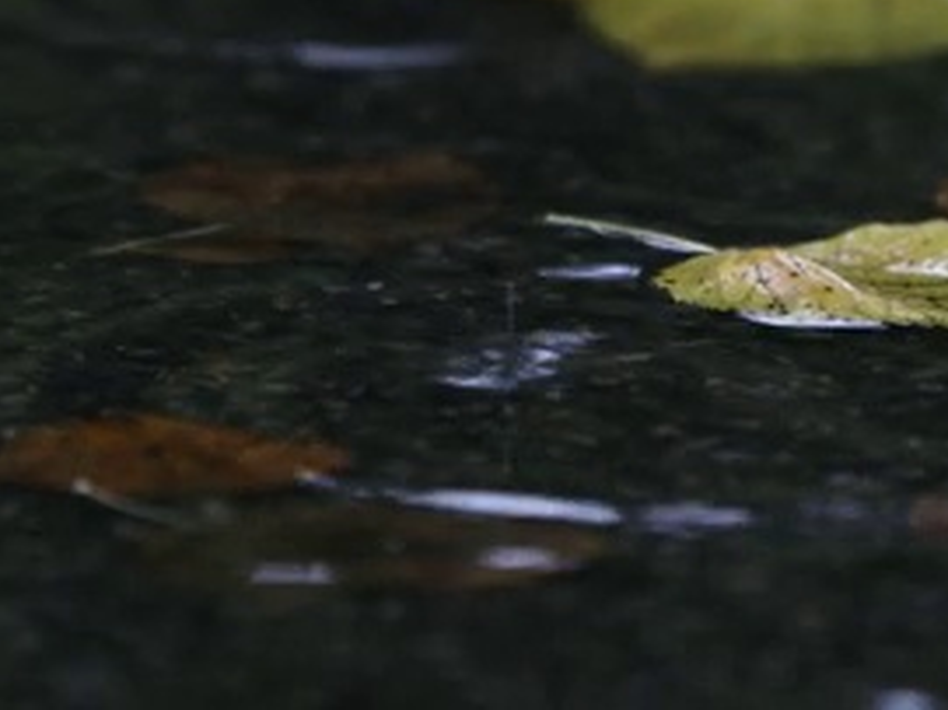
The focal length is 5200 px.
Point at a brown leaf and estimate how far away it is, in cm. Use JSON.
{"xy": [372, 550], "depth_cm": 51.8}
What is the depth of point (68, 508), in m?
0.529
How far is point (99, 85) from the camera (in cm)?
68.5
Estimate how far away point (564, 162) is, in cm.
64.5
